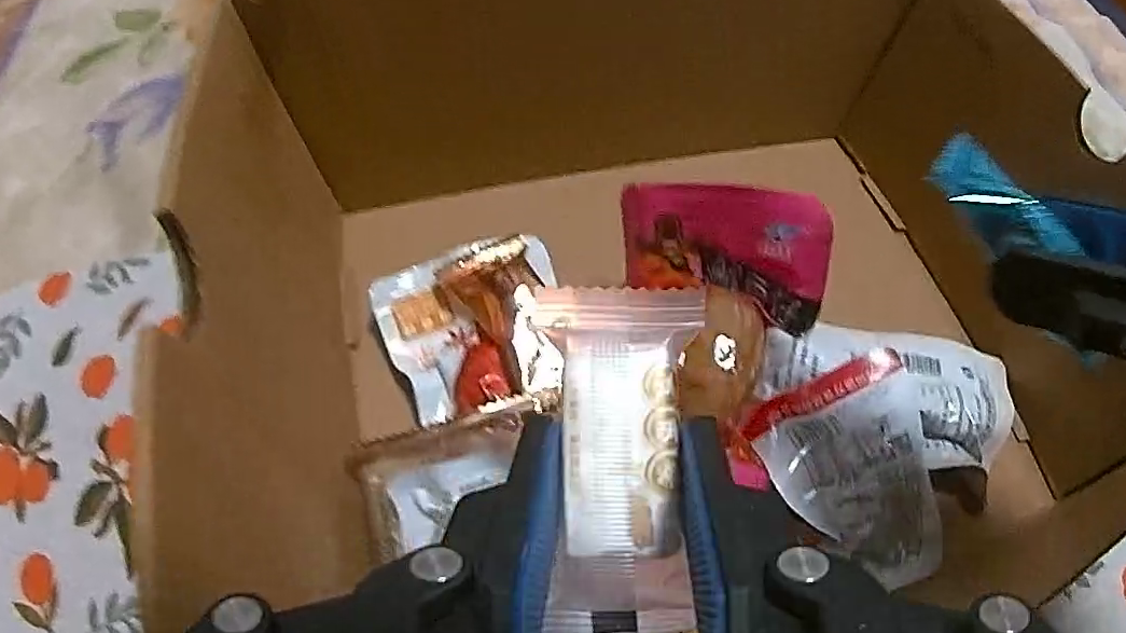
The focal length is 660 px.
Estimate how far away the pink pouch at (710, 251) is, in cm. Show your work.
Real size ≈ 7.5 cm
Edges: (624, 238), (828, 269)
Apparent size = √((828 − 624)² + (269 − 238)²) = 206 px
Distance = focal length × real size ÷ apparent size = 660 × 7.5 ÷ 206 = 24.0 cm
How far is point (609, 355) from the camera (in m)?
0.122
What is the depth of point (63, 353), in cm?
21.6
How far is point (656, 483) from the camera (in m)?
0.113
